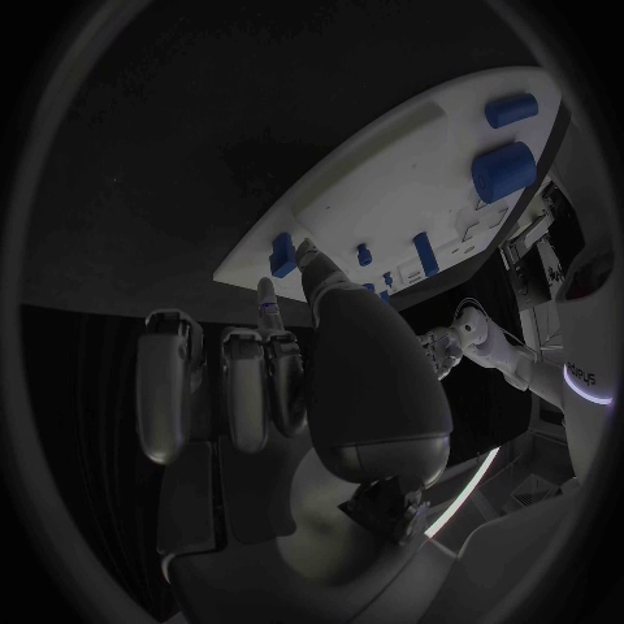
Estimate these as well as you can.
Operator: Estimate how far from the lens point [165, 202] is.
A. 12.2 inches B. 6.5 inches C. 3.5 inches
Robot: C
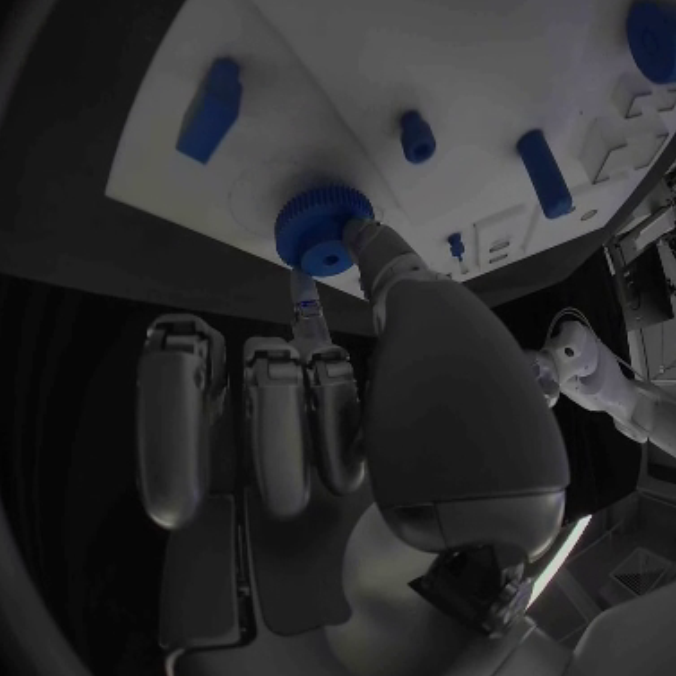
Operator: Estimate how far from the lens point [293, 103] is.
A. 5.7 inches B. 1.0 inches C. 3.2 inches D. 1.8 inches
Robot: C
